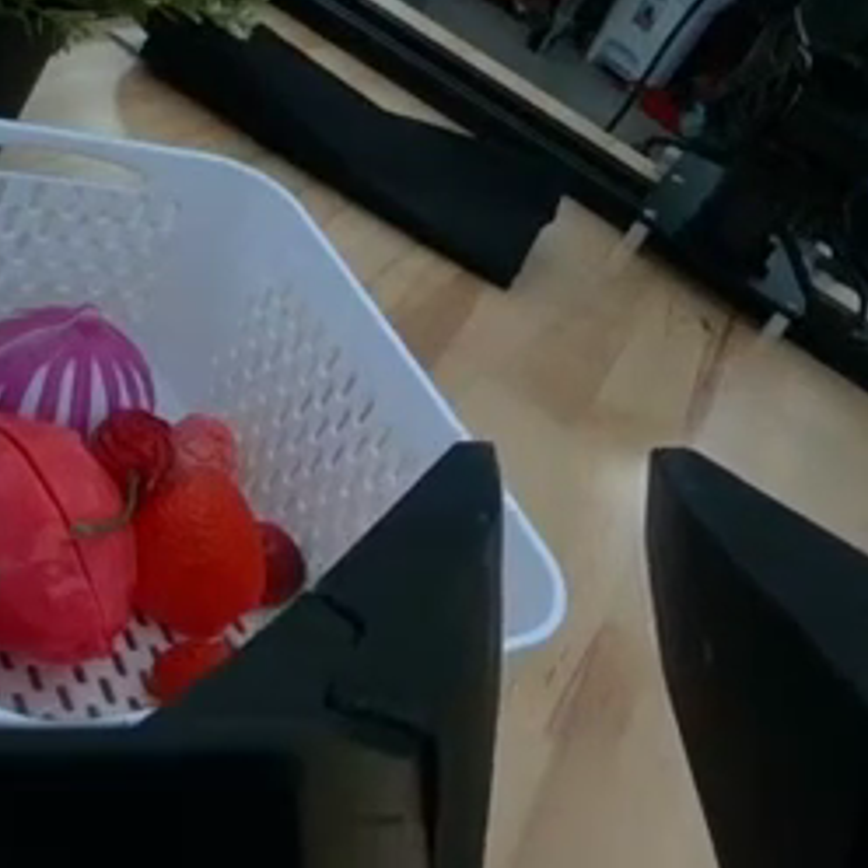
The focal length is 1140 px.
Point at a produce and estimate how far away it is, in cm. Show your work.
Location: (22, 516)
Edge pixels: (5, 649), (52, 426)
Size in the image = sqrt((52 - 5)^2 + (649 - 426)^2) = 228 px
Physical size ≈ 5.3 cm
Depth = focal length * physical size / size in the image = 1140 * 5.3 / 228 = 26.5 cm
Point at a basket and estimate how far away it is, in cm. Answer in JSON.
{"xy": [155, 232], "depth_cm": 35.9}
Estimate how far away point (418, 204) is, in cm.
59.3
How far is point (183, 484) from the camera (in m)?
0.30
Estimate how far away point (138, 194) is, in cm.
34.7
